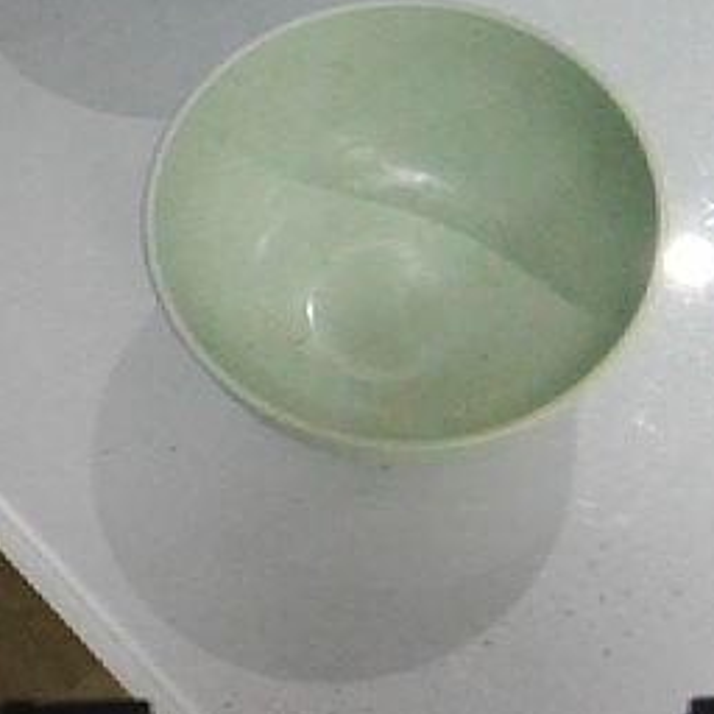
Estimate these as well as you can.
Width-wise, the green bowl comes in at 12.3 cm.
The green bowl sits 39.9 cm from the camera.
